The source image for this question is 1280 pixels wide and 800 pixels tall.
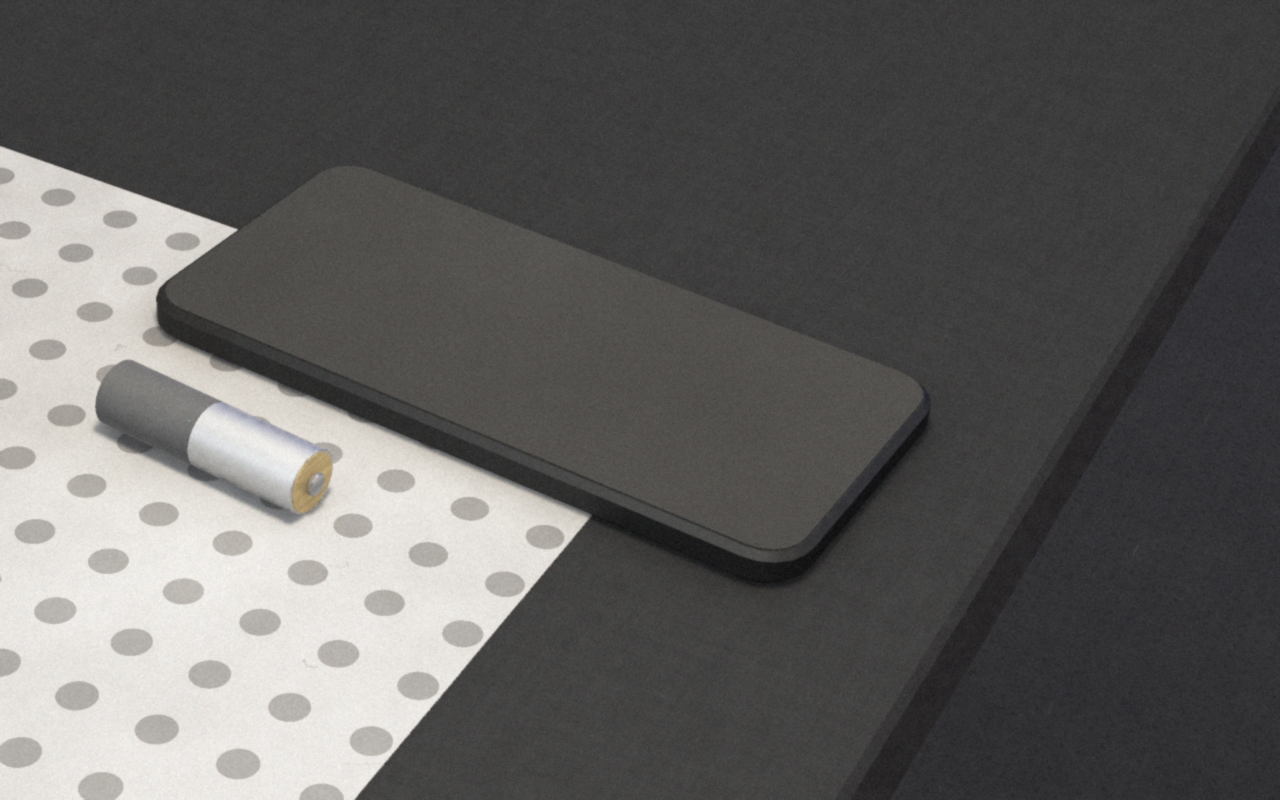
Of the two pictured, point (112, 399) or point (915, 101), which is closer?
point (112, 399)

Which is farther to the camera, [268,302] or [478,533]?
[268,302]

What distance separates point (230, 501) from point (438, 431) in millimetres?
45

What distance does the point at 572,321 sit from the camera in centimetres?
56.8

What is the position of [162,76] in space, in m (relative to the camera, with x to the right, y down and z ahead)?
(-0.121, -0.082, 0.656)

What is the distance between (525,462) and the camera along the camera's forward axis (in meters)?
0.528

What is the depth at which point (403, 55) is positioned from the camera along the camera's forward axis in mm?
676

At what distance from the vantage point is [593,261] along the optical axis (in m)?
0.588

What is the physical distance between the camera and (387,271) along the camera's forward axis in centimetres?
57.8

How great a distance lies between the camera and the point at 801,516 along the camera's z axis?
519 mm

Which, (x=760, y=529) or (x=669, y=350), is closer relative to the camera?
(x=760, y=529)

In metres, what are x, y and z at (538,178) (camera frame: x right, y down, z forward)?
(-0.025, -0.054, 0.632)

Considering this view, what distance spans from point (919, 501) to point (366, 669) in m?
0.127

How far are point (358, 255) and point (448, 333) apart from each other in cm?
3.6

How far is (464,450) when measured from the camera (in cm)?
53.4

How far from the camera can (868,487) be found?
534mm

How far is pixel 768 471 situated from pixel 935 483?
0.040 m
